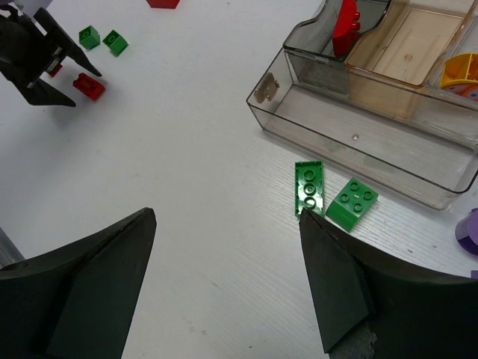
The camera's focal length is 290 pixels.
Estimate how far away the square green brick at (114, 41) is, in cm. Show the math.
Actual span ≈ 4.3 cm
Endpoints: (107, 34), (123, 50)
Span in pixels = √((123 - 107)² + (50 - 34)²) = 23 px
Distance = focal length × actual span / span in pixels = 290 × 4.3 / 23 = 54.2 cm
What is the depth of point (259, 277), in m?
0.327
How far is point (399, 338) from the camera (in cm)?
6.2
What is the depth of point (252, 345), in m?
0.307
